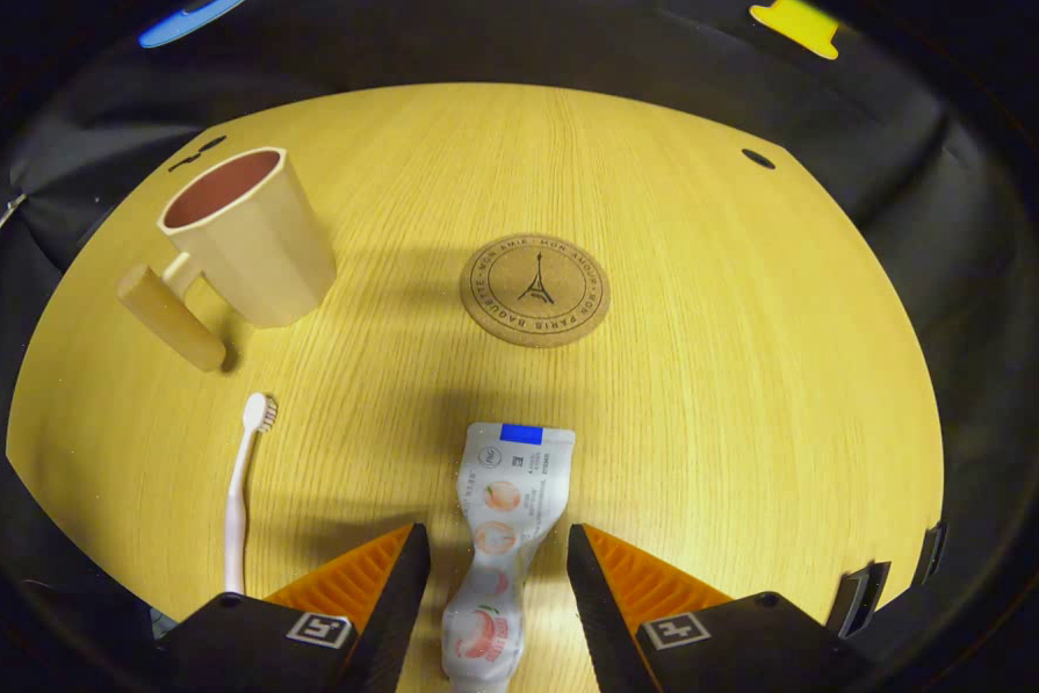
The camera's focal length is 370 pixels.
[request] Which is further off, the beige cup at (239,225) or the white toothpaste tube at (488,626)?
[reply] The beige cup
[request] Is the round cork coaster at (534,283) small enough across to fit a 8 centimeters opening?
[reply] Nope
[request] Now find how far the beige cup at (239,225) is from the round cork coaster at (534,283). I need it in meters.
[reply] 0.186 meters
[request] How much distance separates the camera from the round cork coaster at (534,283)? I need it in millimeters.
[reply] 242 millimeters
